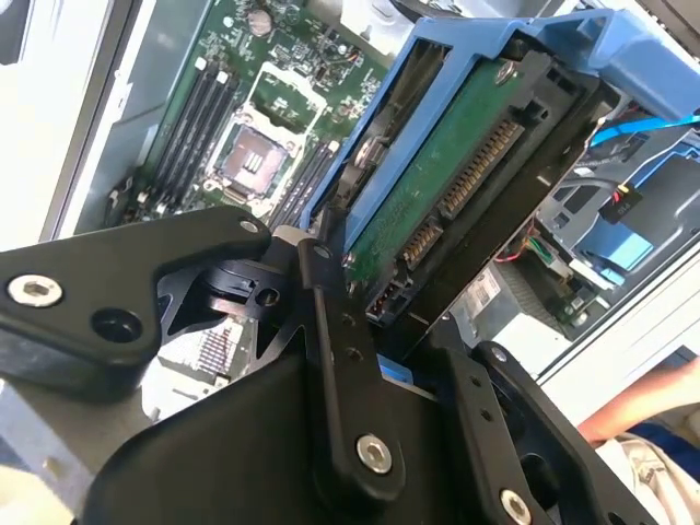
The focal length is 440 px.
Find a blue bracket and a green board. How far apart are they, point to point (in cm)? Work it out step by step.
Blue bracket: pixel (606, 44), depth ~ 7.8 cm
Green board: pixel (475, 109), depth ~ 10.7 cm
Difference across the image ~ 1.6 cm
Depth difference = 10.7 - 7.8 = 2.9 cm
Straight-line distance = sqrt(difference across the image**2 + depth difference**2) = sqrt(1.6**2 + 2.9**2) = 3.3 cm
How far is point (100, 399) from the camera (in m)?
0.064
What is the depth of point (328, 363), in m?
0.078
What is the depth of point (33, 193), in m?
0.482
